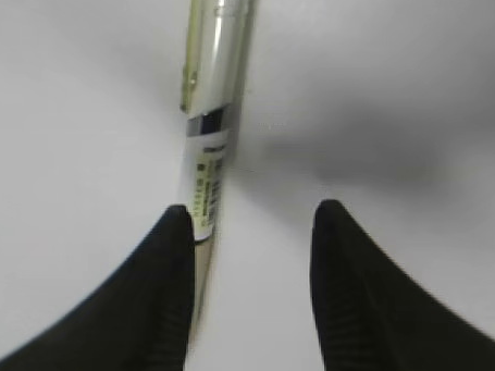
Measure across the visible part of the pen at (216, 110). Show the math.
True size ~ 1.5 cm
Opposite edges: (180, 106), (239, 114)
Size in the image = sqrt((239 - 180)**2 + (114 - 106)**2) = 60 px
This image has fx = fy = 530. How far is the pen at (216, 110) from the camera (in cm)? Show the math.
Depth = focal length * true size / size in the image = 530 * 1.5 / 60 = 13.2 cm
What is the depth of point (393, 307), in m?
0.077
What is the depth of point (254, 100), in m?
0.136
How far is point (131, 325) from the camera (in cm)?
7.2
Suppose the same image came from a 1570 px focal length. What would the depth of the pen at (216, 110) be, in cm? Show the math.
Depth = focal length * true size / size in the image = 1570 * 1.5 / 60 = 39.2 cm
